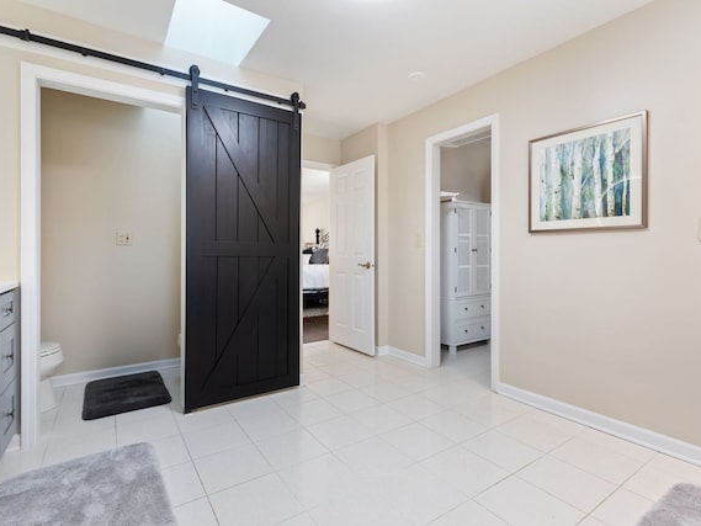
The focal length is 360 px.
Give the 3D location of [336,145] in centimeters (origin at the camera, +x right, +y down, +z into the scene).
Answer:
(-18, -146, 447)

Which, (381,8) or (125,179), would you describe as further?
(125,179)

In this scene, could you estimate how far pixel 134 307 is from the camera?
3.22 m

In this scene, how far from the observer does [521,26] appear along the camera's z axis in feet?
7.48

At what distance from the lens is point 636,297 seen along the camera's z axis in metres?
2.17

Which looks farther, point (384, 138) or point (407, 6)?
point (384, 138)

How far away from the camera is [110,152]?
3076 millimetres

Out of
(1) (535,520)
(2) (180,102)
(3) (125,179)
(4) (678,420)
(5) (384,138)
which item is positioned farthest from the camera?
(5) (384,138)

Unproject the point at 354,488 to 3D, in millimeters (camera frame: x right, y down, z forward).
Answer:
(15, 1059, 1680)

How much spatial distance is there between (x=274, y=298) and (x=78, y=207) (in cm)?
187

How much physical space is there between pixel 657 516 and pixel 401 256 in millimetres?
2686

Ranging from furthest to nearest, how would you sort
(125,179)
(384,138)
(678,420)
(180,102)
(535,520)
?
(384,138) > (125,179) > (180,102) > (678,420) > (535,520)

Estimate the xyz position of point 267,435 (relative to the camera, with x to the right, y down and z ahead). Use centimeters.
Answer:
(-51, 106, 217)

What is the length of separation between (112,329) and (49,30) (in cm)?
226

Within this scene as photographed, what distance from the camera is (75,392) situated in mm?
2742

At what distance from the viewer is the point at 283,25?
2220mm

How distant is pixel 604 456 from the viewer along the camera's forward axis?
2010mm

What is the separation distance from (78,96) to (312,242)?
6994mm

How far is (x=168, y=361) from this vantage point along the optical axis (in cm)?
336

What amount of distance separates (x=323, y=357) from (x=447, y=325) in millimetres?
1391

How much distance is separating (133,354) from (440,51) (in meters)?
3.56

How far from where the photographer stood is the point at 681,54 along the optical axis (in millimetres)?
1986

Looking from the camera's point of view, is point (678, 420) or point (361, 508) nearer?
point (361, 508)
